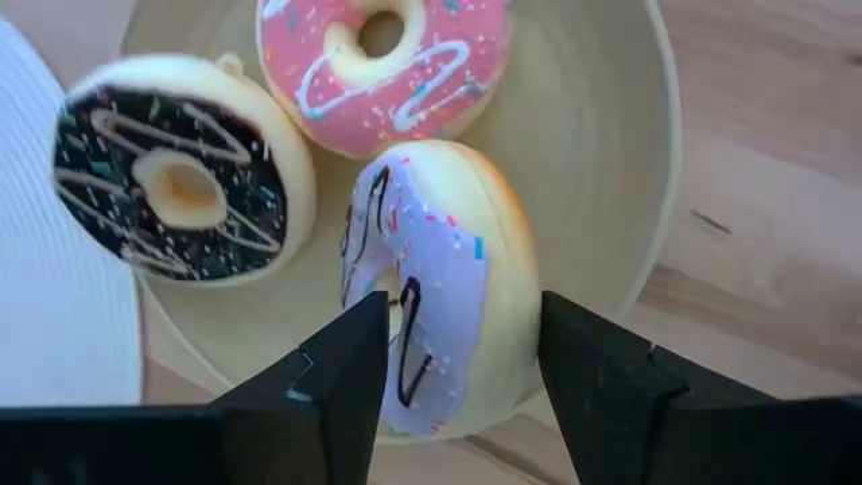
Query: wrist camera vertical offset from the gripper axis to the lilac-frosted donut
Measure in centimeters.
Result: up by 1.7 centimetres
Query: Which direction and how far sideways to align the fingertips with the lilac-frosted donut (centimeters)?
Result: left by 0.9 centimetres
Query: How far is the beige plate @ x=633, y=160 displaced sideways from the gripper fingers (centimeters)?
Result: right by 5.2 centimetres
Query: Along the line the hand is pointing, how far ahead of the fingertips does the beige plate lie (centimeters)?
Result: ~3.7 centimetres
